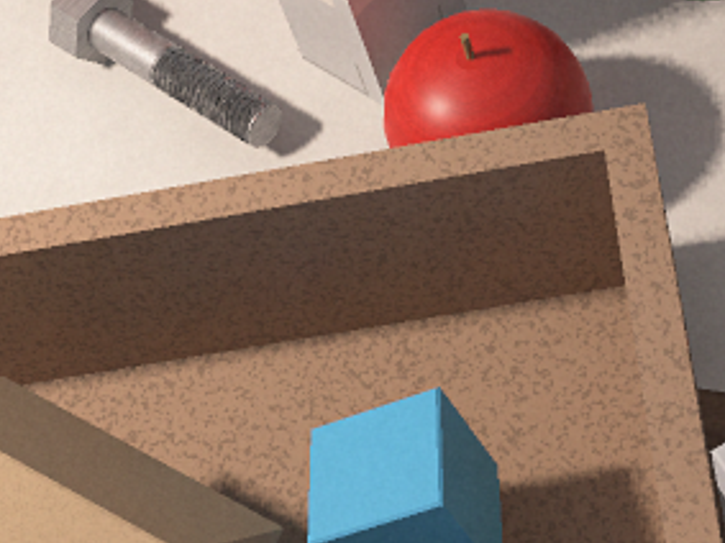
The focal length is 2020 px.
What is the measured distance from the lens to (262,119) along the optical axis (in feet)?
2.086

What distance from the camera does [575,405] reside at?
577mm

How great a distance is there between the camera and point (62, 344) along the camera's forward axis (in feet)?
1.976

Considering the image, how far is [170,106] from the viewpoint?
2.193 ft

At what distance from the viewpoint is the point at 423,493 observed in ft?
1.672

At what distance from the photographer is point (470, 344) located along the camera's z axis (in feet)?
1.950
